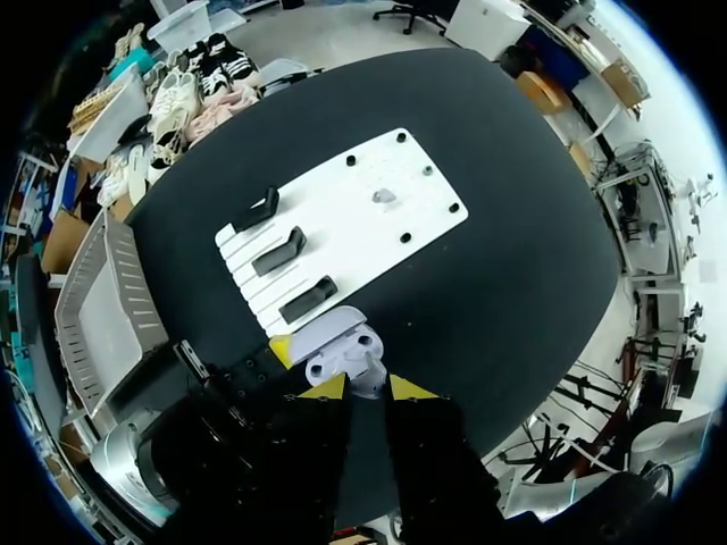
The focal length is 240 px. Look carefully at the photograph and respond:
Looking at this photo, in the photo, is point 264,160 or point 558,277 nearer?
point 264,160

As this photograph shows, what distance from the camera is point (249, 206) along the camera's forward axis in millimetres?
272

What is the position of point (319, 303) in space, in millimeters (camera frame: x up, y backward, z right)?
(-20, -254, -53)

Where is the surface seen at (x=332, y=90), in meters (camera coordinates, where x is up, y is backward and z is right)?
(0.312, -0.286, -0.058)

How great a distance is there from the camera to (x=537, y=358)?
312mm

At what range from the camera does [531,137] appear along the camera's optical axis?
1.051 feet

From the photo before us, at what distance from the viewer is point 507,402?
305 millimetres

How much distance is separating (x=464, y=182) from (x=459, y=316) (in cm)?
18.9

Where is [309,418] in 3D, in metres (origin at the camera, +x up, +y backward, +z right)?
(-0.048, -0.076, -0.021)

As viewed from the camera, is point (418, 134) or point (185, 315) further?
point (418, 134)

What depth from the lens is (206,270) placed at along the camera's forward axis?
10.42 inches

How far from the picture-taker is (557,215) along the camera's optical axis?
1.052ft

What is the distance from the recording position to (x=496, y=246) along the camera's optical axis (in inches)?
11.96

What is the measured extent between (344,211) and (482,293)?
0.209 metres

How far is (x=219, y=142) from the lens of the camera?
0.268 meters

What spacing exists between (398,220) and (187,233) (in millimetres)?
291

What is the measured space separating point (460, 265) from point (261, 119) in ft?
1.192

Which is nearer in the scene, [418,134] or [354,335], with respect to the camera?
[354,335]

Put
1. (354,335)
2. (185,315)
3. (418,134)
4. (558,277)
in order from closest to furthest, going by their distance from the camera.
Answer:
1. (354,335)
2. (185,315)
3. (418,134)
4. (558,277)

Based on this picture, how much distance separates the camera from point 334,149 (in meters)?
0.284

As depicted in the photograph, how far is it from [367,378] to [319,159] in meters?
0.281

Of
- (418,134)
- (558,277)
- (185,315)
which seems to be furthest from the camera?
(558,277)

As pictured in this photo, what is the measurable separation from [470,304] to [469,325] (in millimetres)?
28
